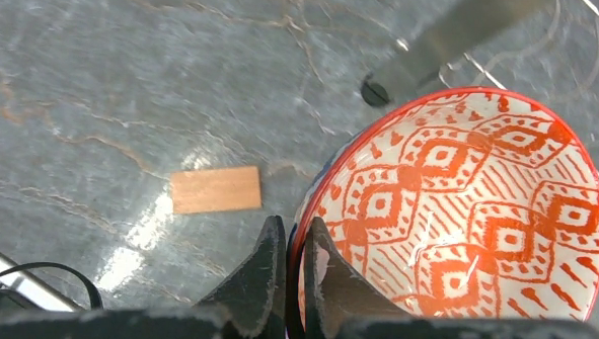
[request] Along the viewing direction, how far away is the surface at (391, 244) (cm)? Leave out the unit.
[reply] 16.6
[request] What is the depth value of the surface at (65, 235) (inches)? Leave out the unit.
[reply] 10.2
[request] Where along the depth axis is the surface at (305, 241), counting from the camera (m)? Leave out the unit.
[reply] 0.117
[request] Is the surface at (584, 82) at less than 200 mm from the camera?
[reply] no
